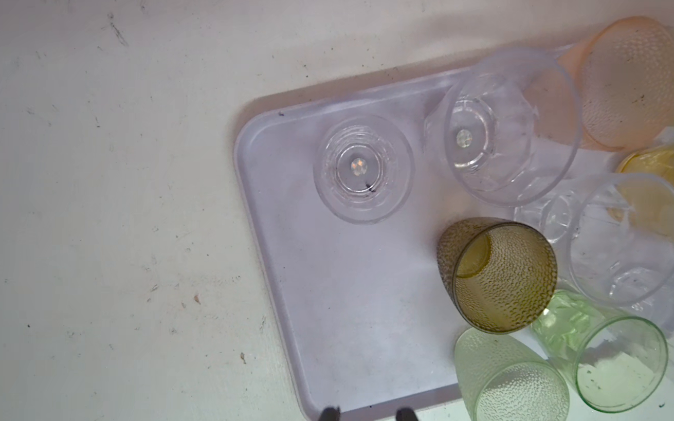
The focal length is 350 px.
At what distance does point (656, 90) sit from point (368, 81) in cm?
19.8

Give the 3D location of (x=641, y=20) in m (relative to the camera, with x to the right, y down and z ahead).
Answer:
(0.181, -0.105, 0.197)

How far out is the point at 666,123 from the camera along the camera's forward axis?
207mm

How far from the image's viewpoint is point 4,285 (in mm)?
302

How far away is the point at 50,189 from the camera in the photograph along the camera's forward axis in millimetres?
292

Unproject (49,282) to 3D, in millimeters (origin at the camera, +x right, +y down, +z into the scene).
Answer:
(-234, 57, 302)

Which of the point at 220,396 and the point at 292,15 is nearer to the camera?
the point at 292,15

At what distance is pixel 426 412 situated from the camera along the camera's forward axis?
12.64 inches

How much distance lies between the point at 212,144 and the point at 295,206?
0.258 ft

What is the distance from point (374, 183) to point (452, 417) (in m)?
0.23

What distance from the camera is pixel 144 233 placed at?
29.6 cm

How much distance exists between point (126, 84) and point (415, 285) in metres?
0.27

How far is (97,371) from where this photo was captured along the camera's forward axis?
0.31m

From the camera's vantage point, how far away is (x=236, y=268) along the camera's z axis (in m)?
0.30

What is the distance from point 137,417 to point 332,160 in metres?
0.28

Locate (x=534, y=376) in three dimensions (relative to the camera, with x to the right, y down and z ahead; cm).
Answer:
(14.2, 11.1, 22.8)

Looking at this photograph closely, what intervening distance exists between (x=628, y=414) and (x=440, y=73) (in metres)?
0.38

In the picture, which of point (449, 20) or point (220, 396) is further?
point (220, 396)

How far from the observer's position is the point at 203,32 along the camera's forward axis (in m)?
0.28

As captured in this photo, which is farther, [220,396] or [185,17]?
[220,396]

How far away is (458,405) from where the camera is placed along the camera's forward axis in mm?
322
